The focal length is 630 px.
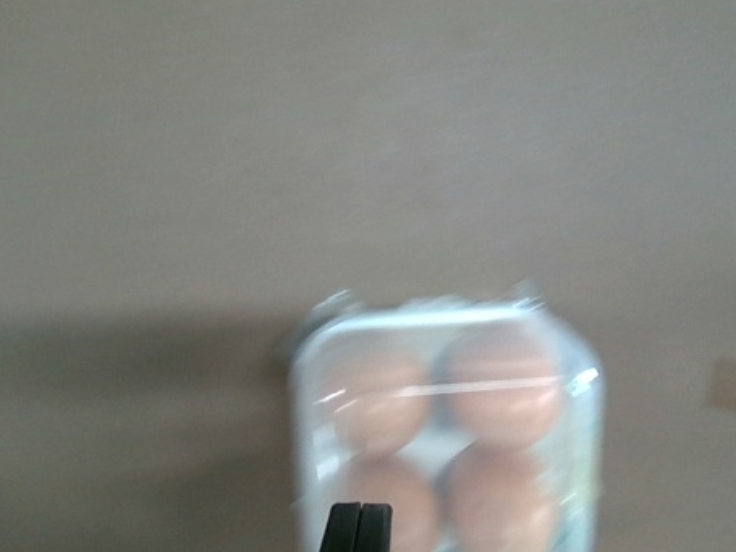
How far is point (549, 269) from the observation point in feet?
0.875

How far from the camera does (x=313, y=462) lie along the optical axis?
233 mm

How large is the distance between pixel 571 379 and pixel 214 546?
16.8 cm

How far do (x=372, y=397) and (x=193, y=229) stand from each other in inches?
3.86

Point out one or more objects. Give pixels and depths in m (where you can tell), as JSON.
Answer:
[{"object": "box", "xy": [445, 442], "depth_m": 0.229}, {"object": "clear lid", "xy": [437, 369]}]

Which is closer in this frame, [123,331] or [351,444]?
[351,444]

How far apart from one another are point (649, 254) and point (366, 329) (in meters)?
0.132

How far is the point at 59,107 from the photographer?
0.247m

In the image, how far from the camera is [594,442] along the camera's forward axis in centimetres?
27.2

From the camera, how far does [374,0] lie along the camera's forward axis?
0.833 feet

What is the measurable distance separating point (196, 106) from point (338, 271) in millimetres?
85

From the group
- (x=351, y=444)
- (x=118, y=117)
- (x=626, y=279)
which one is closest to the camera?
(x=351, y=444)

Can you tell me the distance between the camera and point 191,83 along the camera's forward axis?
0.250 meters

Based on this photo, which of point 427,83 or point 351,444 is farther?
point 427,83

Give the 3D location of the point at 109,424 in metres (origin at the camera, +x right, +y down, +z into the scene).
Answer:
(-0.104, 0.060, 0.254)

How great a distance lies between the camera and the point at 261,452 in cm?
26.0

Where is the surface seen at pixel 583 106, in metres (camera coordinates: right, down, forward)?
(0.091, -0.072, 0.264)

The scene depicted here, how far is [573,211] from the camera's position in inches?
10.48
